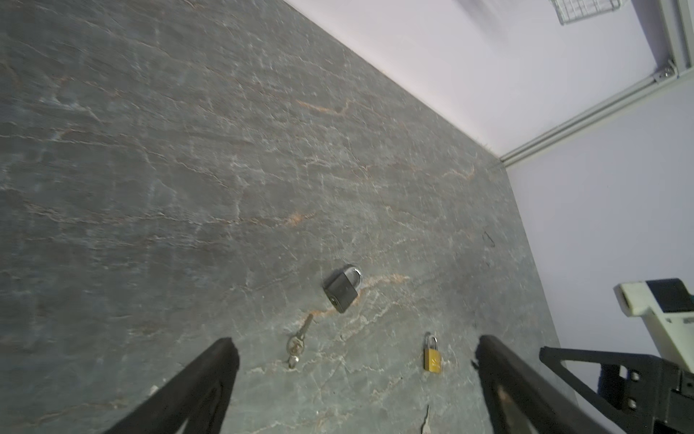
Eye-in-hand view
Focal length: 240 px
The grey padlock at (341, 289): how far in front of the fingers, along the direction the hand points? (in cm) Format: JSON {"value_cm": 14.7}
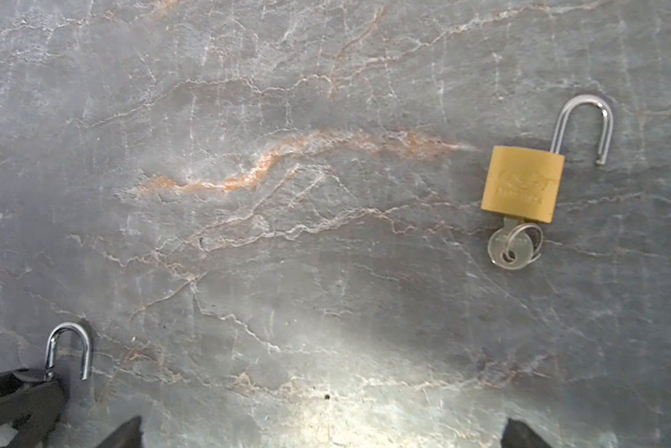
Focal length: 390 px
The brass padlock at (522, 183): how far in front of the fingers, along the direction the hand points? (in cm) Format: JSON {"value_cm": 7.4}
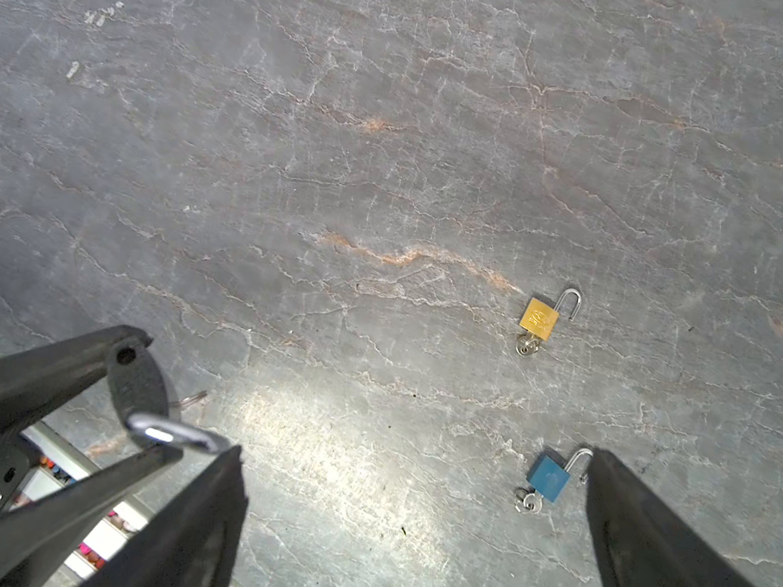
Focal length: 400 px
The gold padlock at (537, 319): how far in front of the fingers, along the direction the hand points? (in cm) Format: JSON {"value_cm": 20.2}
